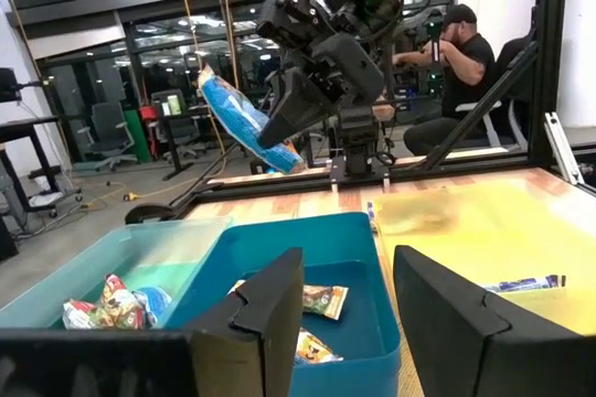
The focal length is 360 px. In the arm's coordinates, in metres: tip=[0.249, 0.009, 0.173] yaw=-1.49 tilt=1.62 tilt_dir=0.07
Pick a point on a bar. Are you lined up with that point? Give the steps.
Bar: pixel (240, 115)
Where the gripper would land if lowered straight down: below the image
Error right in the image ≈ -0.080 m
Error up in the image ≈ 0.247 m
Image right, in the arm's axes = (cos(yaw), sin(yaw)) = (cos(-1.49), sin(-1.49)) = (0.081, -0.997)
Image up, in the arm's axes = (-sin(yaw), cos(yaw)) = (0.997, 0.081)
Move = error right × image right + error up × image up = -0.080 × (0.081, -0.997) + 0.247 × (0.997, 0.081) = (0.240, 0.100) m
New position = tip + move = (0.249, 0.009) + (0.240, 0.100) = (0.489, 0.109) m
Distance to move = √(0.240² + 0.100²) = 0.260 m
Lined up (within 0.02 m)? 0.260 ≥ 0.02, so no
